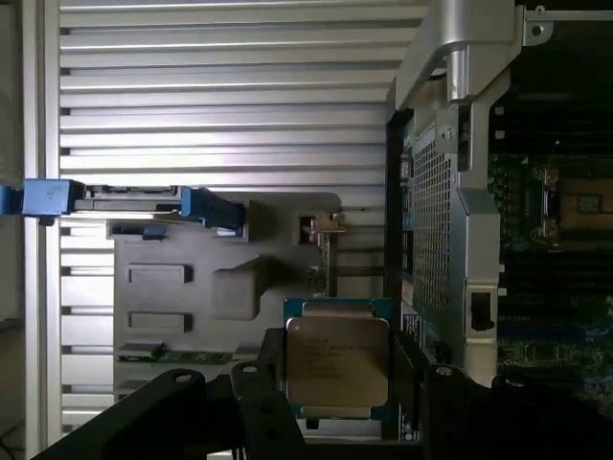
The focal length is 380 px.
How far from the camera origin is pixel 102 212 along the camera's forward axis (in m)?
0.21

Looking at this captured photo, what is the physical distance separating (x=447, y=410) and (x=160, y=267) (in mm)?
318

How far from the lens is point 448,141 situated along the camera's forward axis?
0.21 meters

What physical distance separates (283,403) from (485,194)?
0.17 m

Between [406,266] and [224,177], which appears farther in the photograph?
[224,177]

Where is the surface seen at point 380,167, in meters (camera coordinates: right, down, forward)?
(0.072, -0.064, 0.360)

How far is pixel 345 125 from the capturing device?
361 mm

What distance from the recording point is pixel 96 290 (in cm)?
37.3

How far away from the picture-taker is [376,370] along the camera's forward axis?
0.14 m

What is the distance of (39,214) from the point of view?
0.687 feet

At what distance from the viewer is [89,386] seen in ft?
1.23

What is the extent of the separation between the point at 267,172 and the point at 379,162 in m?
0.11

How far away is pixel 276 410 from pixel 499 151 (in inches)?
13.15

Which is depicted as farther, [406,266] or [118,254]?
[118,254]

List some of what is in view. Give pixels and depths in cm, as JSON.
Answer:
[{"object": "cpu", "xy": [337, 356], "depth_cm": 13.8}]

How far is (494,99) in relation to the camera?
0.676 feet

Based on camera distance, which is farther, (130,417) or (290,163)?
(290,163)

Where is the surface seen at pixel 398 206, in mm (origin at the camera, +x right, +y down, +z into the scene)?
(84, -25, 341)
